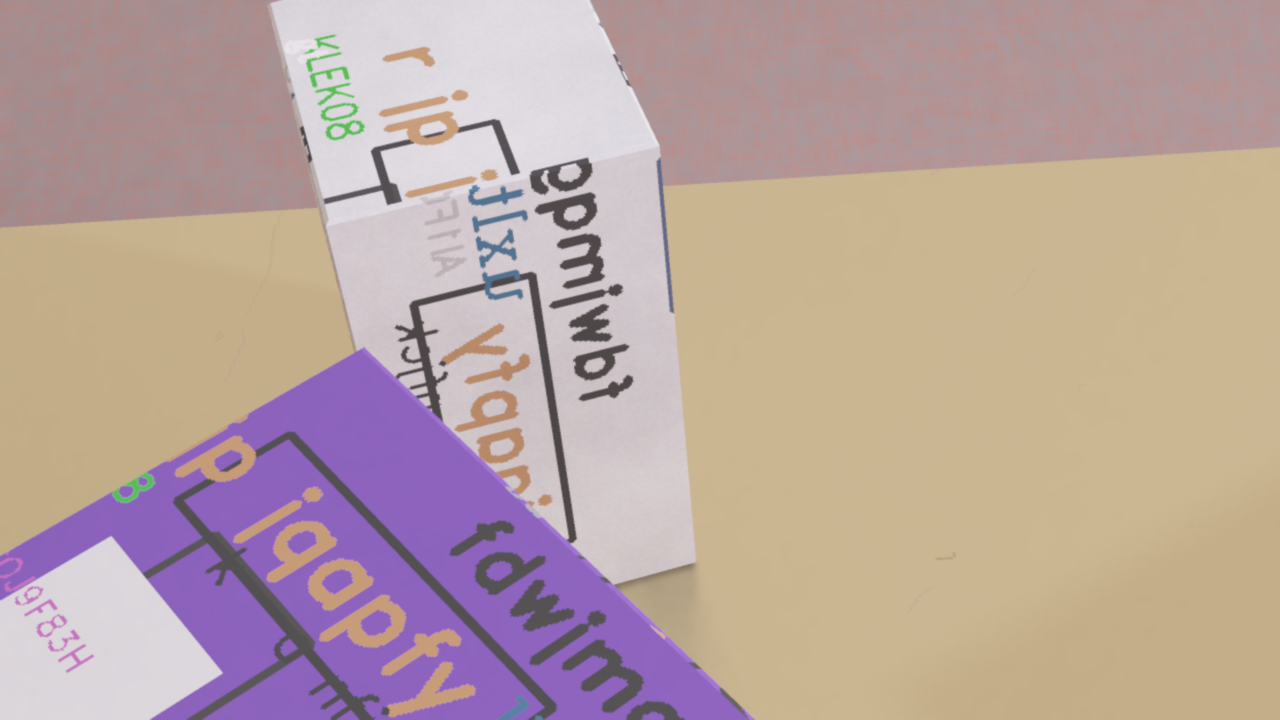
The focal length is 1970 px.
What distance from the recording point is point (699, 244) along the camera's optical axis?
53.3cm

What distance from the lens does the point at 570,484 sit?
42.4 cm

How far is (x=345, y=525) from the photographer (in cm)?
19.0

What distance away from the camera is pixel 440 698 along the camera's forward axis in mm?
175

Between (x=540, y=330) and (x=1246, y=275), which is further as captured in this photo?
(x=1246, y=275)

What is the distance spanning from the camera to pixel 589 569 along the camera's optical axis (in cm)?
18.4

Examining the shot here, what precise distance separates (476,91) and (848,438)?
145mm

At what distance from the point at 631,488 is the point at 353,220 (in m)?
0.102

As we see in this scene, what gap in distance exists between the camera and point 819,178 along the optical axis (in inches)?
21.60

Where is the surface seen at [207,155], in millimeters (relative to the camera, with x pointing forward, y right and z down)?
(1925, -422, -199)

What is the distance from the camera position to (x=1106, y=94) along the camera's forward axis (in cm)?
188.6

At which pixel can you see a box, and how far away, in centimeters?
[506, 248], 37.5 centimeters

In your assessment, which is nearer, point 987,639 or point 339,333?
point 987,639

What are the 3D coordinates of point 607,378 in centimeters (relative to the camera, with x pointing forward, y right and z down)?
(40.6, -0.7, 0.4)

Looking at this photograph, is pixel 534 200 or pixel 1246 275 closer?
pixel 534 200

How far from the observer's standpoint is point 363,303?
1.227 ft

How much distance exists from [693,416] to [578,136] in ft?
0.434

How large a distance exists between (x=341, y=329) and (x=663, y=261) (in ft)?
0.513
